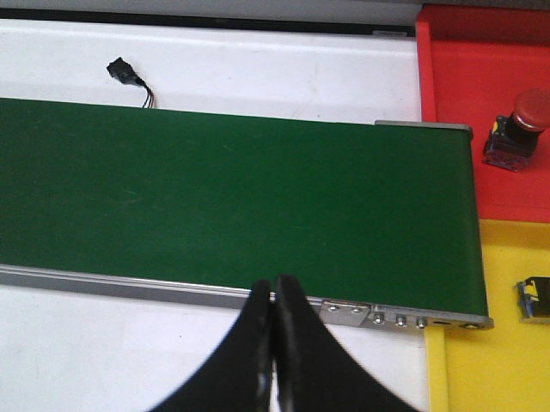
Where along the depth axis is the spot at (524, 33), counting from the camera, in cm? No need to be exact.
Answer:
46cm
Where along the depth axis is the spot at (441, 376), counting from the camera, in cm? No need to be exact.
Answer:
30cm
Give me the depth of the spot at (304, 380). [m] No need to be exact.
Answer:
0.07m
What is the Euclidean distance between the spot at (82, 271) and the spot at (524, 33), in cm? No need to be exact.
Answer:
49cm
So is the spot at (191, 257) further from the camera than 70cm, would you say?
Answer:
No
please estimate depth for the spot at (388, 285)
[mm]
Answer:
292mm
